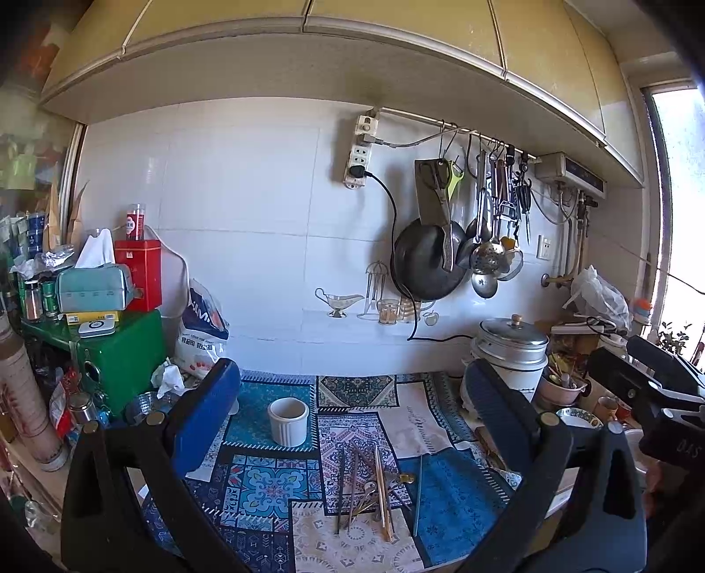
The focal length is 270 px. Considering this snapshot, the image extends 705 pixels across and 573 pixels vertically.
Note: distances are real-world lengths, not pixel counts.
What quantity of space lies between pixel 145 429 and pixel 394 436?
663 millimetres

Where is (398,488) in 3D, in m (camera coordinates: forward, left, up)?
(0.434, -0.094, -0.417)

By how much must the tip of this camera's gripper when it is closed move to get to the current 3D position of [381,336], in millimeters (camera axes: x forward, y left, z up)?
(642, -82, -115)

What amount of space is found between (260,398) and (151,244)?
0.525 meters

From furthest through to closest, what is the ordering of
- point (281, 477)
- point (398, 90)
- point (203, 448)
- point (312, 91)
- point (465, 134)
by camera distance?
1. point (465, 134)
2. point (312, 91)
3. point (398, 90)
4. point (281, 477)
5. point (203, 448)

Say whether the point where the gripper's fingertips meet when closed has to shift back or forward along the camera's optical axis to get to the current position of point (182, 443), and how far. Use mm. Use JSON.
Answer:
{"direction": "back", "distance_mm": 67}

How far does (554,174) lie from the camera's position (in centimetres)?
66.0

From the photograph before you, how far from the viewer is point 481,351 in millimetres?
673

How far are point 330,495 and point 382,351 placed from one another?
0.451 meters

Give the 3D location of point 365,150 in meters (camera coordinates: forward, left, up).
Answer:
(0.628, -0.031, 0.339)

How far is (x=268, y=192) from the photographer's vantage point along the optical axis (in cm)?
64.6

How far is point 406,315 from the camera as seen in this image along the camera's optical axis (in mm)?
772

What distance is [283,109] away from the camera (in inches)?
23.76

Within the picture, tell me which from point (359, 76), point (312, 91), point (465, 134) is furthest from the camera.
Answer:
point (465, 134)

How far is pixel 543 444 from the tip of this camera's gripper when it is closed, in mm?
96

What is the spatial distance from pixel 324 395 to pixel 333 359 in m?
0.112

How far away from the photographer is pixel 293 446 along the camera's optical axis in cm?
53.2

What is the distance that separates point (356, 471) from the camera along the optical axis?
0.475m

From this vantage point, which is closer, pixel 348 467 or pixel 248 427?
pixel 348 467

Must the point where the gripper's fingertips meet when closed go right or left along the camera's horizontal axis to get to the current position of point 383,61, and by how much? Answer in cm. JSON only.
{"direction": "right", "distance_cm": 6.0}

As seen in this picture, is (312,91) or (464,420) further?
(464,420)

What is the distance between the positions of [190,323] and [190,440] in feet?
2.041

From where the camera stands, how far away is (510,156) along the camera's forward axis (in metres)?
0.644

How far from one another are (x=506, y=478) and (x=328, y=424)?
18.35 inches

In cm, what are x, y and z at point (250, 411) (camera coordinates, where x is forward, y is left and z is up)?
(63.1, 27.3, -34.1)

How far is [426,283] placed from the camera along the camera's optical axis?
2.263ft

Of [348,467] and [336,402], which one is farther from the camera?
[336,402]
